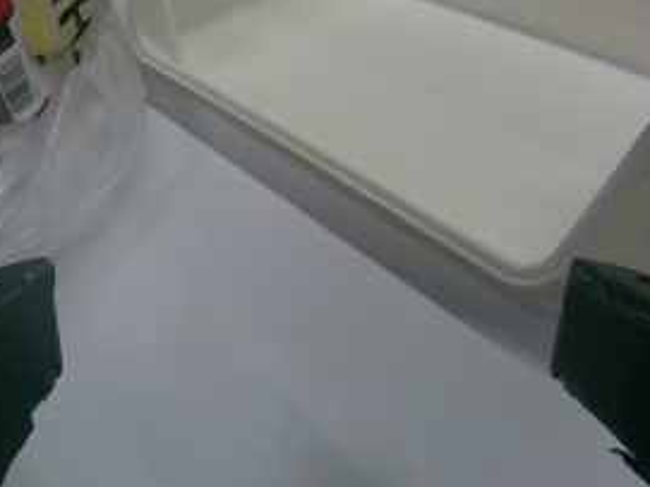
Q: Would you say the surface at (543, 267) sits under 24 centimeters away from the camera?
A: yes
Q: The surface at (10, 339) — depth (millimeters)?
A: 66
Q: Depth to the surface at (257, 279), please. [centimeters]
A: 20.0
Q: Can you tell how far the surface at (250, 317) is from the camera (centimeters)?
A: 18.8
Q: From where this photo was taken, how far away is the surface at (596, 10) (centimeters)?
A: 30.0
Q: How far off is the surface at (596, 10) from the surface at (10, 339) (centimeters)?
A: 33.1
